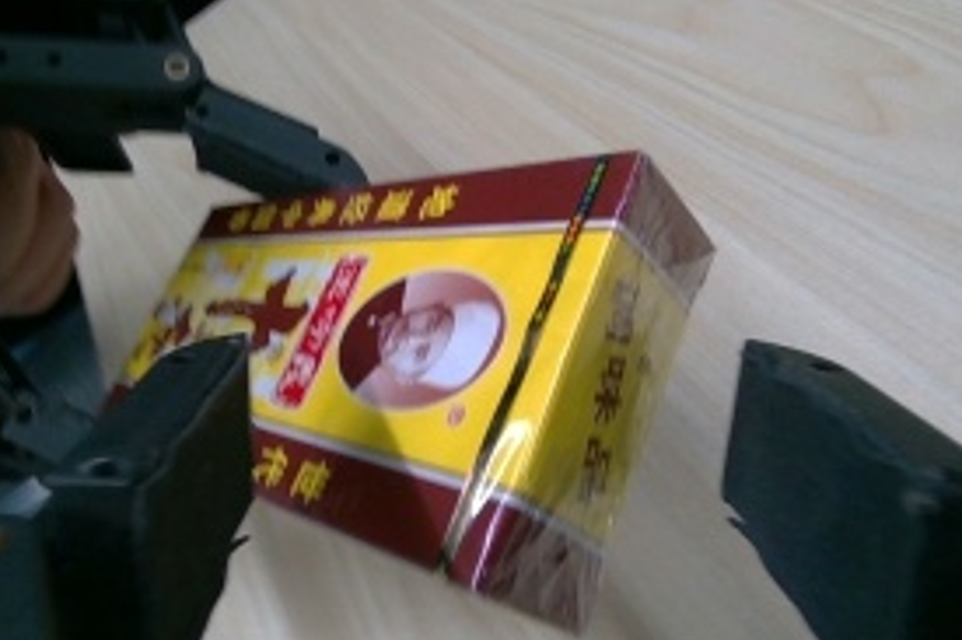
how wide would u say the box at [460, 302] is 2.3 inches
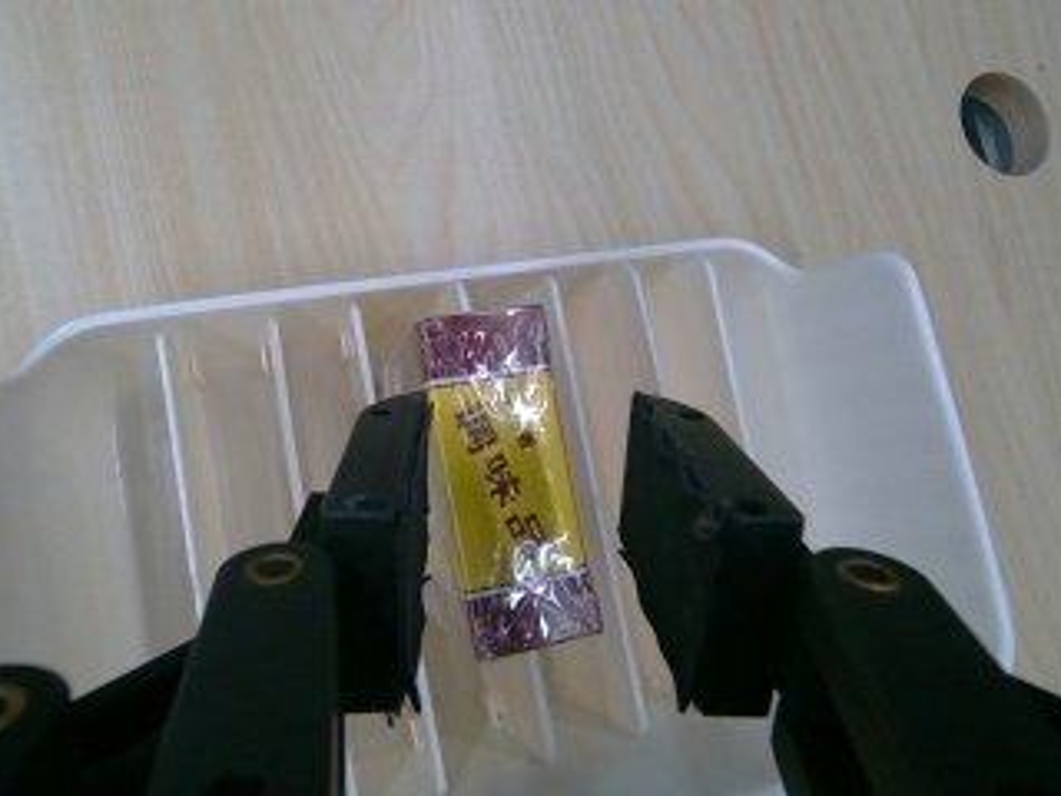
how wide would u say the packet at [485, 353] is 0.8 inches
